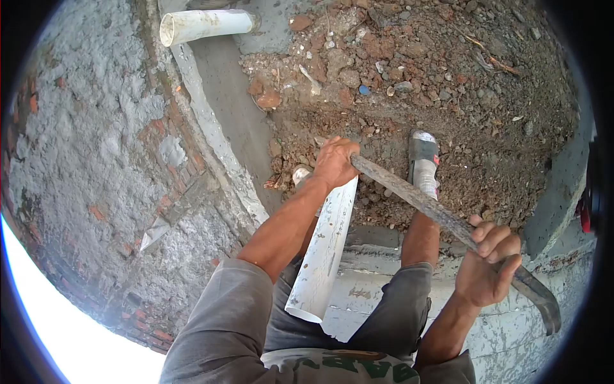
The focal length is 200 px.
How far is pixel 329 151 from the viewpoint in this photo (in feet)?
1.262

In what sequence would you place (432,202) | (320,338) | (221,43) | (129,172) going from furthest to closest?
(129,172), (221,43), (320,338), (432,202)

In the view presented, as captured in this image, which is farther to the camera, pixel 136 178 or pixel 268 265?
pixel 136 178

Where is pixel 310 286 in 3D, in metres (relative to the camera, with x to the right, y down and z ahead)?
(0.018, 0.213, 0.386)

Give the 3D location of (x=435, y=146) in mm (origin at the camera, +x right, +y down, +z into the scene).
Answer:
(451, -137, 545)

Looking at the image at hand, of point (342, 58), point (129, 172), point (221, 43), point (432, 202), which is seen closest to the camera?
point (432, 202)

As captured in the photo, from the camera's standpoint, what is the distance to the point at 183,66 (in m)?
0.480

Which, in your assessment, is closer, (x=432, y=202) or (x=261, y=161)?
(x=432, y=202)

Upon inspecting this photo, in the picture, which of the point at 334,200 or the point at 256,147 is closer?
the point at 334,200

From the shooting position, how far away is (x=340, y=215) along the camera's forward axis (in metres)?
0.531

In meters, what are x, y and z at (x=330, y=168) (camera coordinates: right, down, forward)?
(0.055, -0.036, 0.372)

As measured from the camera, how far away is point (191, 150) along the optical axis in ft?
3.328

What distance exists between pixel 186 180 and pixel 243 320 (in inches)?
40.26

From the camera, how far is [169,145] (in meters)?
0.875

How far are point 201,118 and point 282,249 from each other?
1.754ft

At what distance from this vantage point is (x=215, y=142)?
64.6 cm

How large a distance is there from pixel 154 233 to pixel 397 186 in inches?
41.14

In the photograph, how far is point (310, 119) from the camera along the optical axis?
72.7 cm

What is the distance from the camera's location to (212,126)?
0.604 metres

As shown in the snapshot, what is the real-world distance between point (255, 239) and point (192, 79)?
567 millimetres

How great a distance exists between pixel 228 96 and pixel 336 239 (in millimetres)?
563

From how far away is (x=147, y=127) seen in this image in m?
0.727

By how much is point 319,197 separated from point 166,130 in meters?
0.949
